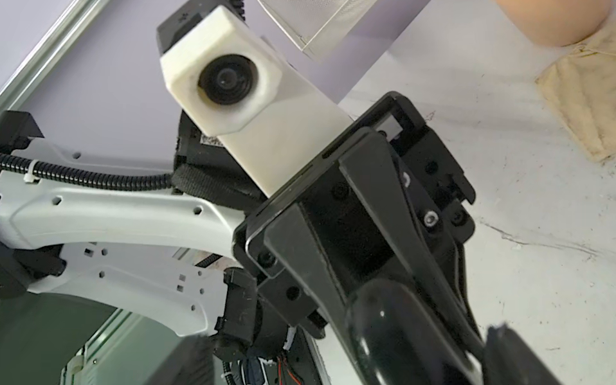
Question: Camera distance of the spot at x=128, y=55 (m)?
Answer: 0.645 metres.

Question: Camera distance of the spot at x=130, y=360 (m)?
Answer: 0.879 metres.

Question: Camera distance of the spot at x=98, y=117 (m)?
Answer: 0.693 metres.

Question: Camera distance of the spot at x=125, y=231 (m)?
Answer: 0.354 metres.

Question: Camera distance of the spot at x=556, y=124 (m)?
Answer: 0.482 metres.

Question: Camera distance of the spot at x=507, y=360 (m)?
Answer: 0.085 metres.

